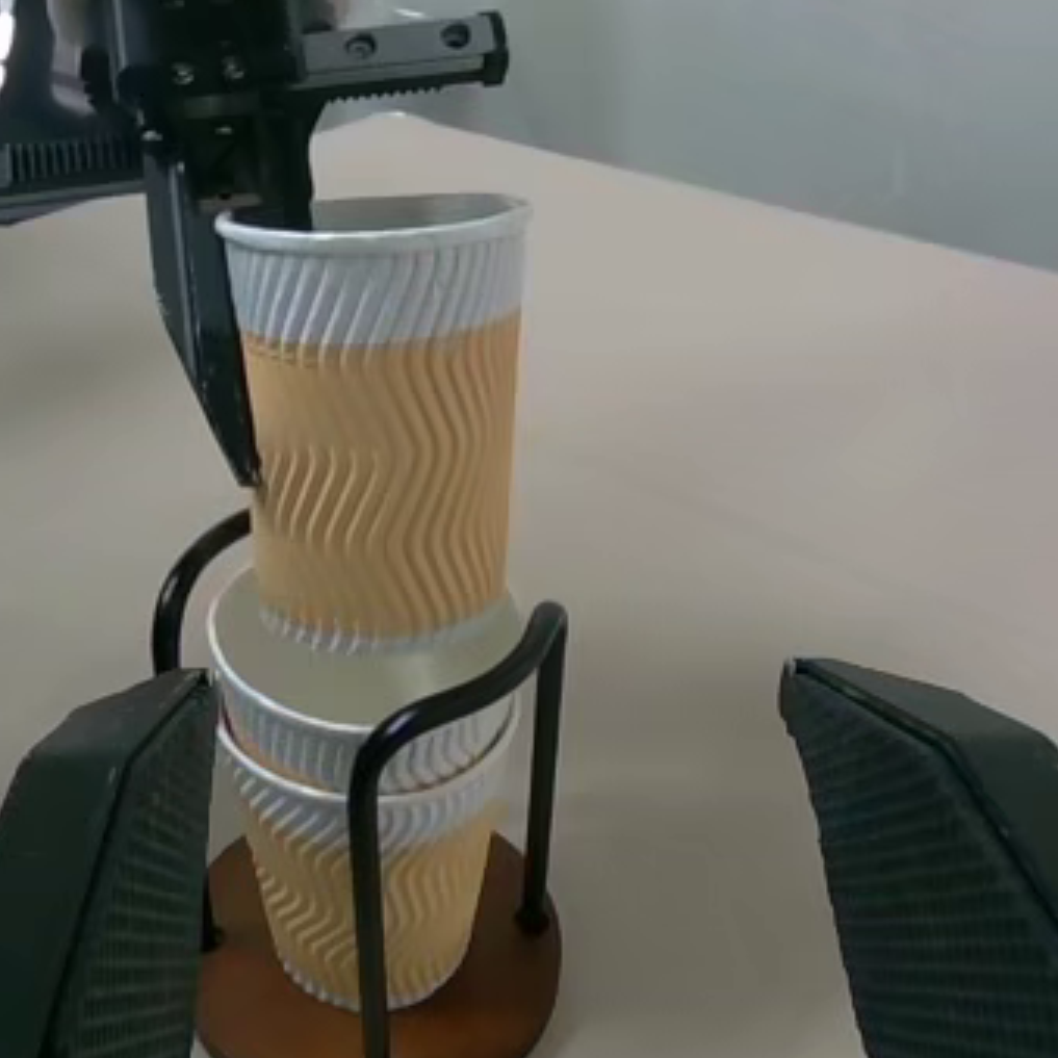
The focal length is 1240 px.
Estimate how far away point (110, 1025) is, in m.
0.068
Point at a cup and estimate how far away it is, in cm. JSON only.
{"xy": [379, 316], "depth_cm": 21.7}
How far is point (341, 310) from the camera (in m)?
0.217
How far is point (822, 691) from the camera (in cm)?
9.9
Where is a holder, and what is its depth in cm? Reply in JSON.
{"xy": [479, 1028], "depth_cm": 30.5}
